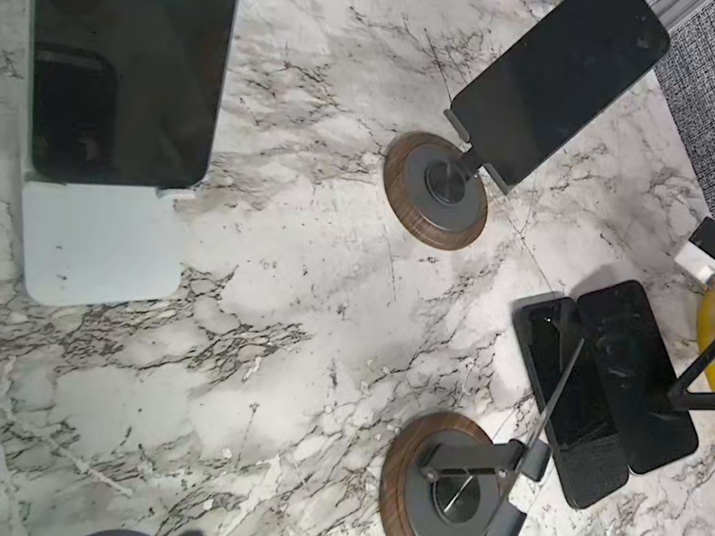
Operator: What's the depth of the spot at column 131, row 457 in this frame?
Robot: 11.8 in
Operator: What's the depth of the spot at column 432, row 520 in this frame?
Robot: 13.4 in
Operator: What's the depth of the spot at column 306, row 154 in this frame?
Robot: 15.7 in
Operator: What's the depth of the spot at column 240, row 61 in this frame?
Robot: 15.7 in
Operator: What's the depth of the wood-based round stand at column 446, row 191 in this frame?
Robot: 16.9 in
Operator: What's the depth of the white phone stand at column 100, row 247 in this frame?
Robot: 12.5 in
